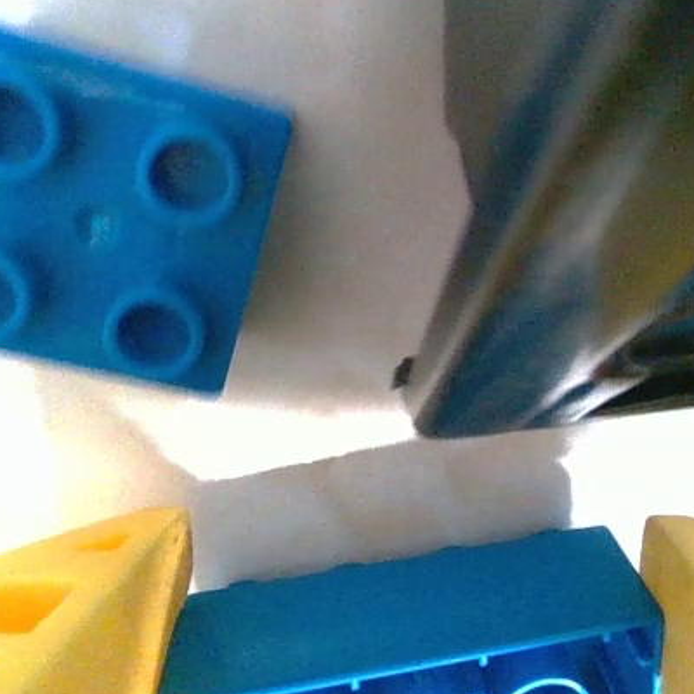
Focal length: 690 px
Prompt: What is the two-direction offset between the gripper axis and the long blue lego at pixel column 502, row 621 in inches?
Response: Right by 0.4 in; down by 0.2 in

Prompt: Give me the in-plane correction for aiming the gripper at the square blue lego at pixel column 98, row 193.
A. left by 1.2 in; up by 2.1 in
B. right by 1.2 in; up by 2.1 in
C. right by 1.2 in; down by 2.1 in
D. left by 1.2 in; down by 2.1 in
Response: A

